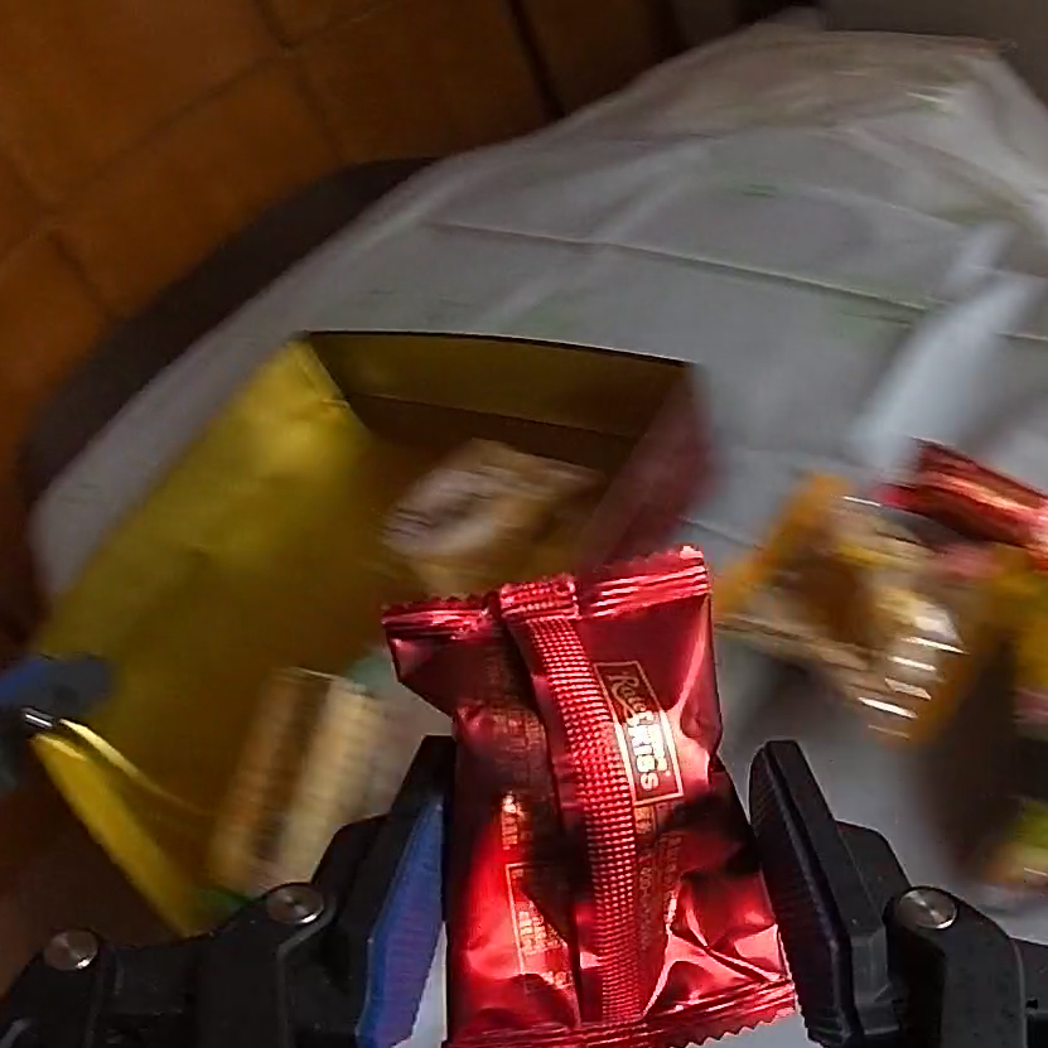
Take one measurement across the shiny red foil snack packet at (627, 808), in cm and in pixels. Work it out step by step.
Real size ≈ 4.1 cm
Edges: (448, 846), (732, 787)
Apparent size = sqrt((732 - 448)^2 + (846 - 787)^2) = 290 px
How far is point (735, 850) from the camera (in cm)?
10.5
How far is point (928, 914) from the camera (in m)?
0.075
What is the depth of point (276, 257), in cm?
70.5
